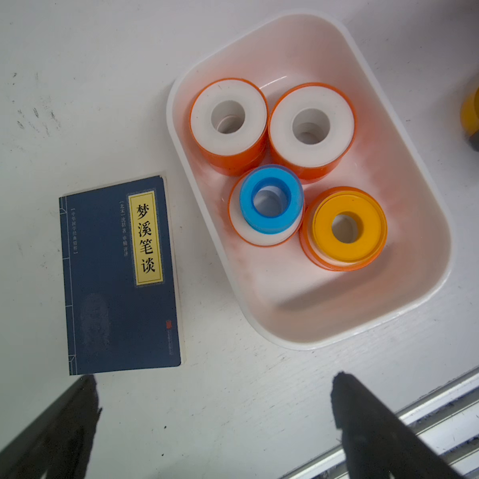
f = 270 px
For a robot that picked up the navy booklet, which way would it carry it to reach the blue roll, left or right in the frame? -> Right
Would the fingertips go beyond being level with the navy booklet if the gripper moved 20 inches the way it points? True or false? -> True
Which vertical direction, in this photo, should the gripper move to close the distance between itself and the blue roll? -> Up
